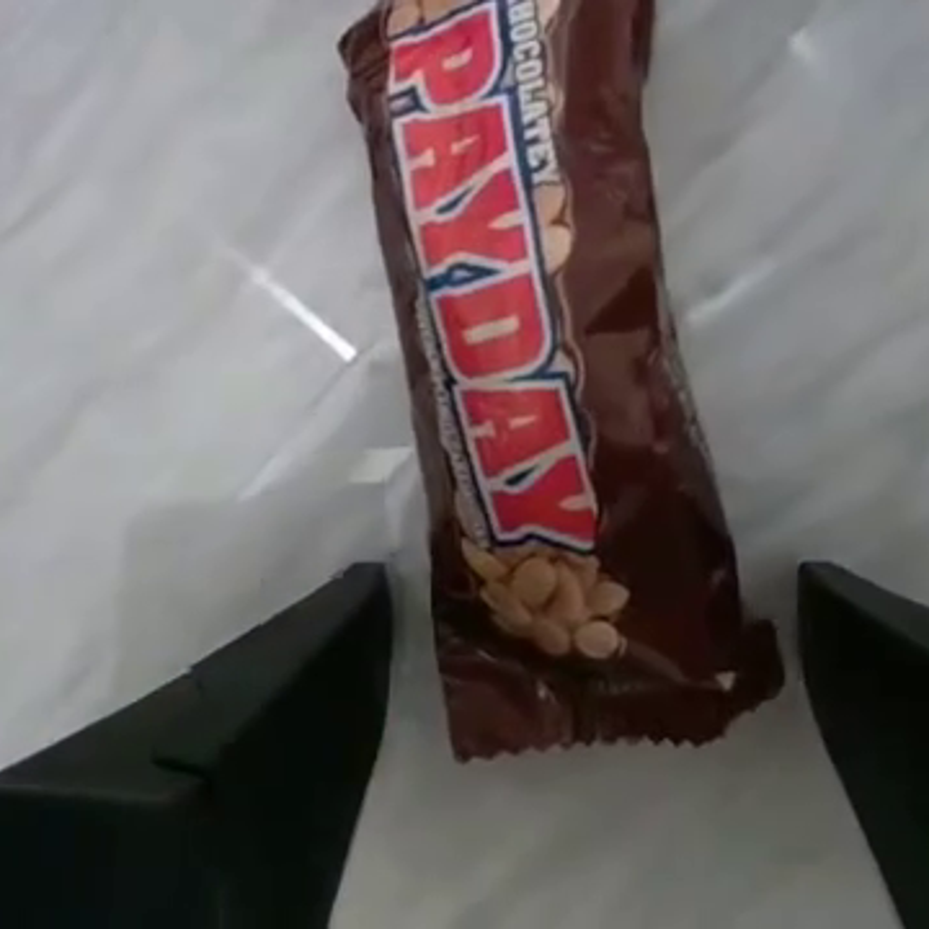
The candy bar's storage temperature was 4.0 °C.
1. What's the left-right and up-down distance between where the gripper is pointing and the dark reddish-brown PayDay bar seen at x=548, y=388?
left: 7 millimeters / up: 37 millimeters
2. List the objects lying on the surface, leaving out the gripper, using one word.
Candy
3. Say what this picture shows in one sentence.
A wrapped candy bar lies on a pale, streaked surface near the two dark fingers of a gripper.
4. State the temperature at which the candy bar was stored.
The candy bar was stored at 4.0 °C.
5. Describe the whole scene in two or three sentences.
A brown candy wrapper with large red and white lettering and pictures of peanuts lies on a shiny white and grey surface. Two black gripper fingers reach in from the lower left and lower right. Light reflects off the surface in a few bright streaks.
